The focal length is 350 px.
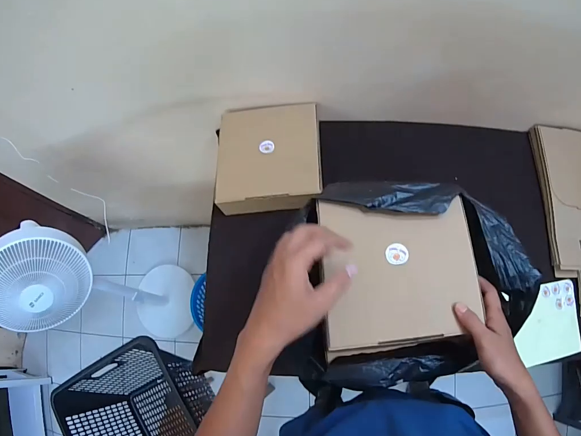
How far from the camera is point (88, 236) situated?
1457mm

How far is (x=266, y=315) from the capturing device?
347 mm

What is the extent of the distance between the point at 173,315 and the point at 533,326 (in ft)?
4.330

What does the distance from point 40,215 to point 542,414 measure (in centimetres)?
160.8

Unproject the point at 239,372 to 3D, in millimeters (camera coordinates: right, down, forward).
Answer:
(-57, 160, 340)

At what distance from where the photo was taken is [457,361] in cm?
41.5

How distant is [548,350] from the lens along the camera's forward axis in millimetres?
535

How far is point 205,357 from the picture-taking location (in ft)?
2.108

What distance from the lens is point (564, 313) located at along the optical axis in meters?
0.537

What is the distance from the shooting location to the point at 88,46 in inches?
35.97

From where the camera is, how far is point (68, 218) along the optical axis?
1.278 metres

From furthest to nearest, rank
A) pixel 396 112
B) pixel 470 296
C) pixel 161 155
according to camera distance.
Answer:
pixel 161 155 > pixel 396 112 > pixel 470 296

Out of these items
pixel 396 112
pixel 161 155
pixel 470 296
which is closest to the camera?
pixel 470 296

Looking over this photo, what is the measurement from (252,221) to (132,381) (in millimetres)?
601

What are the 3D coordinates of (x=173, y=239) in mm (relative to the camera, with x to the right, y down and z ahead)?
(-531, 84, 1525)

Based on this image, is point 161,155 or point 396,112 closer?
point 396,112

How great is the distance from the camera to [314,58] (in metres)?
0.716

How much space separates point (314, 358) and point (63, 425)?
2.301 ft

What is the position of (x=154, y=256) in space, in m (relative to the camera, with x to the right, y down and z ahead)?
(-0.617, 0.157, 1.491)

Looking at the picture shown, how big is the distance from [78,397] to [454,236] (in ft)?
3.065

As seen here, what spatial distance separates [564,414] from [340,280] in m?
1.354
